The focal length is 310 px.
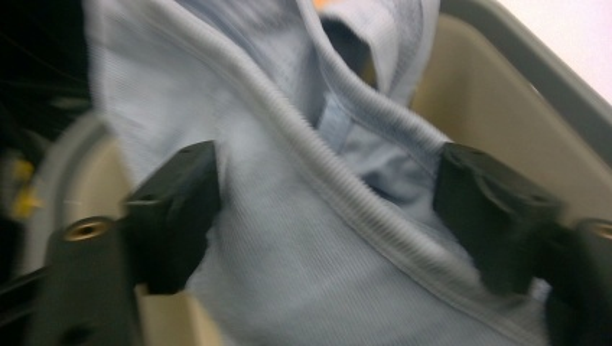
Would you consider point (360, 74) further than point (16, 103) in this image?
No

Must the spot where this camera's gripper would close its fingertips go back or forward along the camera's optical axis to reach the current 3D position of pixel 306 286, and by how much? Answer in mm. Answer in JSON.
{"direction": "back", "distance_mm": 20}

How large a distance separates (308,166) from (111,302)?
0.057 meters

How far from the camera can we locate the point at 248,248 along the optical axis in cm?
9.7

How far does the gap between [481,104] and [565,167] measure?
44mm

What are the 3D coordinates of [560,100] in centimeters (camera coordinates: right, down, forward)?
(8.8, -2.5, 10.6)

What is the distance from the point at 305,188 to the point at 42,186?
0.355ft

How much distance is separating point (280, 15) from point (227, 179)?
60 millimetres

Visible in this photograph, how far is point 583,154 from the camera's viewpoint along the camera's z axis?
4.14 inches

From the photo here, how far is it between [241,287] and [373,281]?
0.132ft

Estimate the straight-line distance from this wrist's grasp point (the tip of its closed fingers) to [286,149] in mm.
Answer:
28

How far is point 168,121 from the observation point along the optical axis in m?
0.111

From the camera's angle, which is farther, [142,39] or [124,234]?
[142,39]

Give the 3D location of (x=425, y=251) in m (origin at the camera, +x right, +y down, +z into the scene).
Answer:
(0.033, 0.022, 0.086)

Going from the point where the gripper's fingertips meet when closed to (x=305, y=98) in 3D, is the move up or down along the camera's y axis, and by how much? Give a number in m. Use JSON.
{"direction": "up", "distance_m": 0.031}

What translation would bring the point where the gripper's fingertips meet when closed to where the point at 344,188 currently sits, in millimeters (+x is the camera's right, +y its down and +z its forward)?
(1, -2, -23)

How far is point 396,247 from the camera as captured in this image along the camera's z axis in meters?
0.088

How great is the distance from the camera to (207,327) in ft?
0.529

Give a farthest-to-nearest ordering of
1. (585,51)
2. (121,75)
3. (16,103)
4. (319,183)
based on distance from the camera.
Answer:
(16,103) > (585,51) > (121,75) > (319,183)

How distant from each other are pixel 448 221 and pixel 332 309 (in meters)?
0.042

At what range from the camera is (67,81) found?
3.376 ft

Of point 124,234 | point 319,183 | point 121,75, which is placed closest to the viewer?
point 124,234

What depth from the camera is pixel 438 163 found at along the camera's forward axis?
96 millimetres

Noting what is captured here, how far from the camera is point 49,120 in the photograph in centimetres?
101.8

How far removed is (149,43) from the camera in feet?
0.352

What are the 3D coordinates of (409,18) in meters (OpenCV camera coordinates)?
(0.040, -0.058, 0.117)

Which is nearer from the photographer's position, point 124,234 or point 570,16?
point 124,234
